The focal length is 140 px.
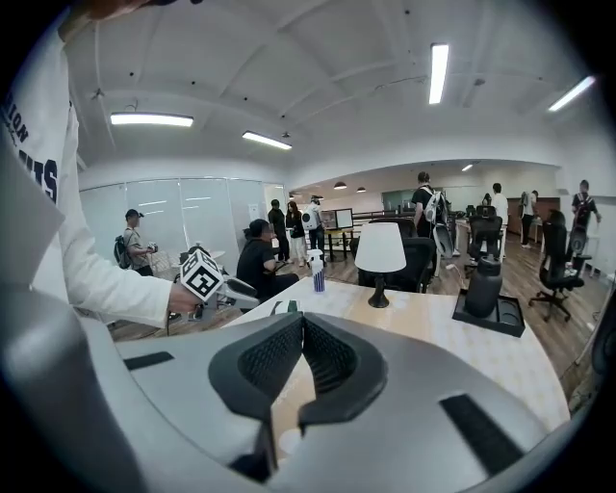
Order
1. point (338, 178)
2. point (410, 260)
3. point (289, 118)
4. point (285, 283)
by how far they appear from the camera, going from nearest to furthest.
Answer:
1. point (410, 260)
2. point (285, 283)
3. point (289, 118)
4. point (338, 178)

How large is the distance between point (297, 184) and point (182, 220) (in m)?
3.32

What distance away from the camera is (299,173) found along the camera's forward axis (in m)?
4.29

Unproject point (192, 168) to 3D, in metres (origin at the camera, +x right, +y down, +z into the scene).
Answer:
(-2.502, -1.615, 2.492)

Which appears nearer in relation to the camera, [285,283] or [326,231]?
[285,283]

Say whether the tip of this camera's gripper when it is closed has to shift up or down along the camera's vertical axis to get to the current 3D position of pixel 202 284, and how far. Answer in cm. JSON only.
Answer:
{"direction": "down", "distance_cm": 3.4}

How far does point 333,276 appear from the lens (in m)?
2.64

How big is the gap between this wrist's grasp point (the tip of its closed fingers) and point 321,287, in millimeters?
693

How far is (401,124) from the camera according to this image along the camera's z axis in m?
2.35

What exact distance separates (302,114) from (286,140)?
0.98 meters

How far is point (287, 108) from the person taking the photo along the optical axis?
8.477 ft

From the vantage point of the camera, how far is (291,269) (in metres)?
3.30

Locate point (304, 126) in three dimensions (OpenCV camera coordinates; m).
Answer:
(-0.054, -3.149, 3.368)

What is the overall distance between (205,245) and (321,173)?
11.399ft

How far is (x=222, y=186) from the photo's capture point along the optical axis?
308.7 cm

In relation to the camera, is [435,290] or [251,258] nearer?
[251,258]

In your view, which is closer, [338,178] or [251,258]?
[251,258]

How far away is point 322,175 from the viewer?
387.4 centimetres

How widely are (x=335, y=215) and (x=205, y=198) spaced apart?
295.2 centimetres

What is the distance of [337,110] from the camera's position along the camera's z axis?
274.2cm

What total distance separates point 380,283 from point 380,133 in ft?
12.07

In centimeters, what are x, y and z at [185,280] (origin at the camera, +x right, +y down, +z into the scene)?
(-24.1, 7.7, 23.6)

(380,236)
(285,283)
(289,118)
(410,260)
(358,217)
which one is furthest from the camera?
(358,217)

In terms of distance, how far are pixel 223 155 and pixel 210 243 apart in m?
2.17

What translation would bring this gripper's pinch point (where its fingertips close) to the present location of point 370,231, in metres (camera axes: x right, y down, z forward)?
(0.264, -0.095, 0.455)

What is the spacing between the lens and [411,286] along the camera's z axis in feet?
2.72

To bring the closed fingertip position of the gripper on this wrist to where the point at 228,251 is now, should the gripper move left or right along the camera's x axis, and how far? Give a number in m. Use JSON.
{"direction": "left", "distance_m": 1.864}
